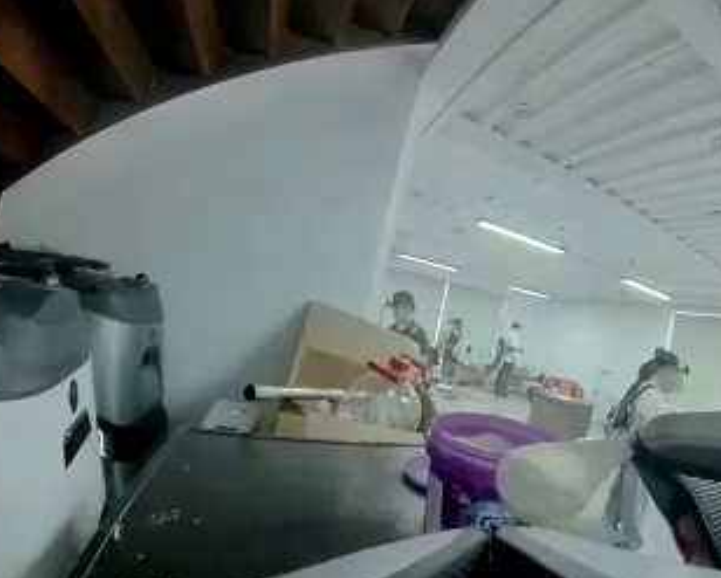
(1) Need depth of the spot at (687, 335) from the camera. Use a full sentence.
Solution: Relative to the camera, the spot at (687, 335) sits at a depth of 358.4cm.
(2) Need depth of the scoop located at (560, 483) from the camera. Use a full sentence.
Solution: Relative to the camera, the scoop located at (560, 483) sits at a depth of 13.0cm.
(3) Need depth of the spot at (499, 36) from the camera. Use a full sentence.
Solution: Relative to the camera, the spot at (499, 36) sits at a depth of 131.9cm.
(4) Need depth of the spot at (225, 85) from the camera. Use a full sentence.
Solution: Relative to the camera, the spot at (225, 85) sits at a depth of 150.1cm.
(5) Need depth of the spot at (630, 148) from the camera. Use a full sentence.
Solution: Relative to the camera, the spot at (630, 148) sits at a depth of 196.4cm.
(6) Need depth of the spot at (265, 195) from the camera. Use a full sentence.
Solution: Relative to the camera, the spot at (265, 195) sits at a depth of 157.6cm.
